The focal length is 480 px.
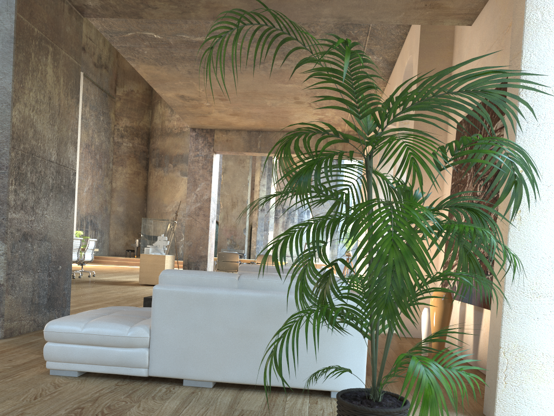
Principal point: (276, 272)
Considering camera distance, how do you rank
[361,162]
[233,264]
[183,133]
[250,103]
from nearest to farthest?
[361,162] < [250,103] < [233,264] < [183,133]

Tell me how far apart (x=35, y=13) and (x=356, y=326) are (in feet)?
13.6

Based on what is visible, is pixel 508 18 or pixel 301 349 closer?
pixel 301 349

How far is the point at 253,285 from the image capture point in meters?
3.04

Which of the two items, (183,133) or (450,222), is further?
(183,133)

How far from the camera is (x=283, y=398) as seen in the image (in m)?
2.85

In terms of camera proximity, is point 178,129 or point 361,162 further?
point 178,129

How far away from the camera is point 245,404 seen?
269 centimetres

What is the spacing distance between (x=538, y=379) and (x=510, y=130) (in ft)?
4.53

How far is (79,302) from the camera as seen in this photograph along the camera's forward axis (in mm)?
6981

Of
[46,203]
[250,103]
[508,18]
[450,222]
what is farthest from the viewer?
[250,103]

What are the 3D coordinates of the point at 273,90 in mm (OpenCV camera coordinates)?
(-64, -3303, 8631)

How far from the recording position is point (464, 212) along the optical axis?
1756mm

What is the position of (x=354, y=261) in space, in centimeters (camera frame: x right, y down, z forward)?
(721, -97, 4415)

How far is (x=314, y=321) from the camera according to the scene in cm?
169

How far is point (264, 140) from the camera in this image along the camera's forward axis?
1151cm

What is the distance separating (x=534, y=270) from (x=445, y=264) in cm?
228

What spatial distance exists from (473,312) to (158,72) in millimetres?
6610

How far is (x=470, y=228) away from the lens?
5.15 feet

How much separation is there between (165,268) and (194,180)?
2360 millimetres

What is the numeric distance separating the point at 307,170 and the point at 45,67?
3.72 meters

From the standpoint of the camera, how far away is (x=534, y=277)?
2582 mm

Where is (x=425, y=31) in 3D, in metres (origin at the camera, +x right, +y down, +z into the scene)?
(1.69, -2.74, 5.41)
